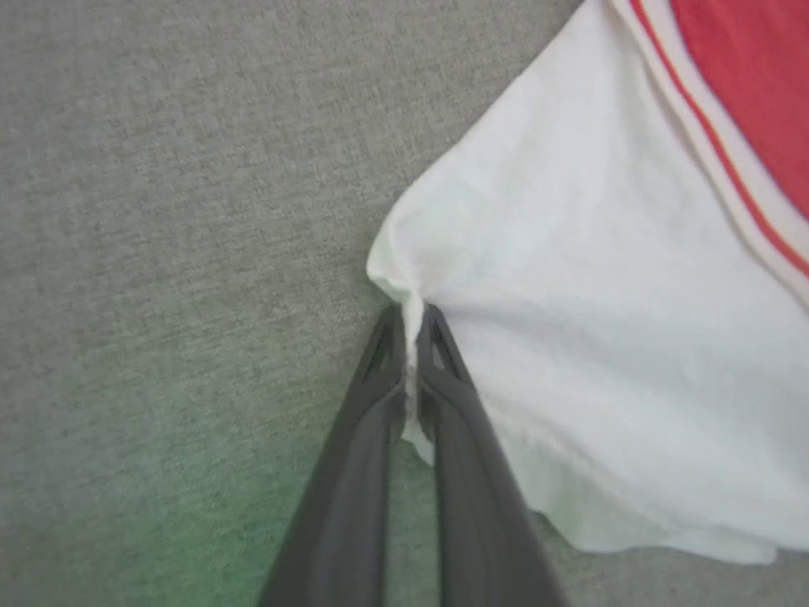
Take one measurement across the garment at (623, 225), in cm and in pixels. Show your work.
Actual span ~ 13.6 cm
Edges: (556, 37), (744, 562)
Span in pixels = sqrt((744 - 556)**2 + (562 - 37)**2) = 558 px
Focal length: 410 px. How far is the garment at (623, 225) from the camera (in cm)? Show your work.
Distance from the camera = focal length * actual span / span in pixels = 410 * 13.6 / 558 = 10.0 cm
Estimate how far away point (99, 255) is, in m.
0.090
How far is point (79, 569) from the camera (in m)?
0.083
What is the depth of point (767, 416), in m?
0.094
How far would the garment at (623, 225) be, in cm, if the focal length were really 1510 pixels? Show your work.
Distance from the camera = focal length * actual span / span in pixels = 1510 * 13.6 / 558 = 36.8 cm
